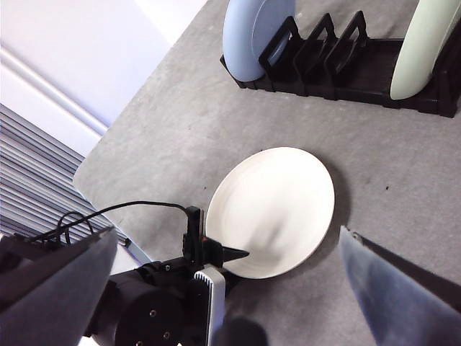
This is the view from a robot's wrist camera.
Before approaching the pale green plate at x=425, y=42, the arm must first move 7 in right and 3 in up.
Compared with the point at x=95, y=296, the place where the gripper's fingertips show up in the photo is higher.
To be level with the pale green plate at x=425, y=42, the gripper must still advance 9 in.
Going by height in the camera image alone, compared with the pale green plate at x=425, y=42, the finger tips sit lower.
